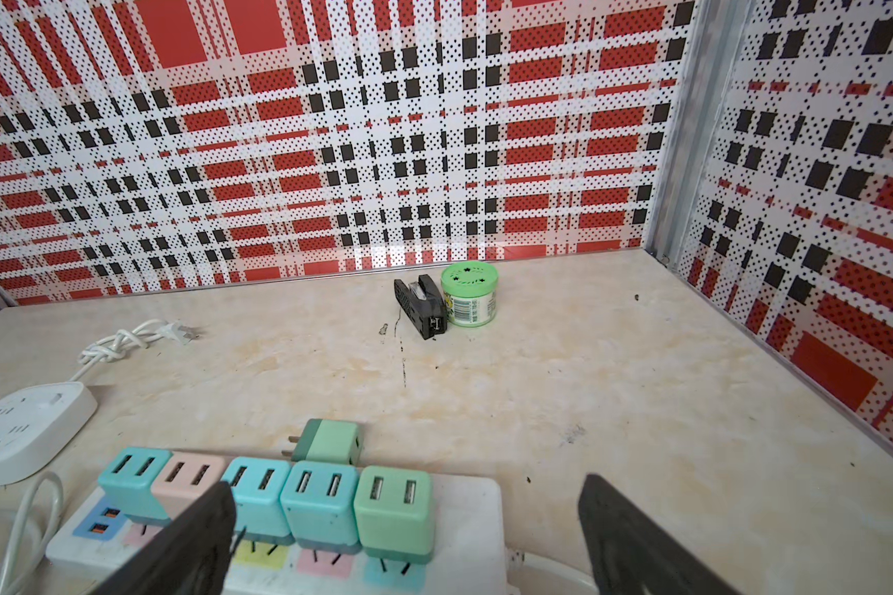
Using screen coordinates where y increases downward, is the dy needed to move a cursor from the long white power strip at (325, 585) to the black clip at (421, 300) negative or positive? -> Negative.
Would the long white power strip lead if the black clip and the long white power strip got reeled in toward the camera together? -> Yes.
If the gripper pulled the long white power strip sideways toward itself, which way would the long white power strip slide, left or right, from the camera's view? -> Right.
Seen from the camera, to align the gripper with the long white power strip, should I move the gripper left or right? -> Left.
